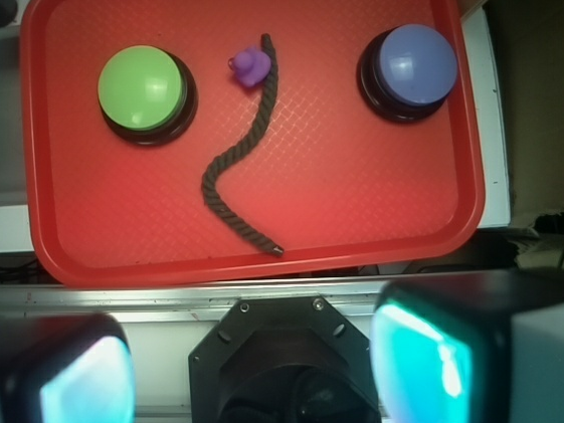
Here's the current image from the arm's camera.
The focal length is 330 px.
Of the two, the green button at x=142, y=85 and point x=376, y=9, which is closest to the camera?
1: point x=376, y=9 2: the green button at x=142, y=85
2
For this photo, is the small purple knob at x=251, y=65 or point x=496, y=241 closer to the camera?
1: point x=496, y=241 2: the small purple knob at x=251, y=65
2
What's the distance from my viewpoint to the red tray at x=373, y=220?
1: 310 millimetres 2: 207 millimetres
1
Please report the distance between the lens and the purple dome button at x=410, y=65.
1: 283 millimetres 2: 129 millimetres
1
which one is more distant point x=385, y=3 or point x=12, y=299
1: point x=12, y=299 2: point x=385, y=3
2
